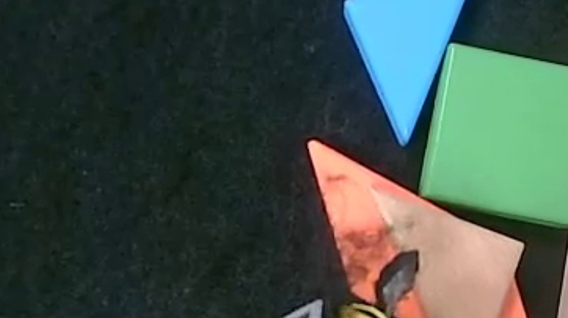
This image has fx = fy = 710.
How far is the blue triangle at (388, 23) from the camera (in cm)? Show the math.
Real size ≈ 2.4 cm
Endpoints: (343, 6), (444, 46)
Size in the image = √((444 − 343)² + (46 − 6)²) = 109 px
Depth = focal length × real size / size in the image = 710 × 2.4 / 109 = 15.6 cm
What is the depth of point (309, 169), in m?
0.158
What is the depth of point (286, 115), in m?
0.158
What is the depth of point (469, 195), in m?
0.153
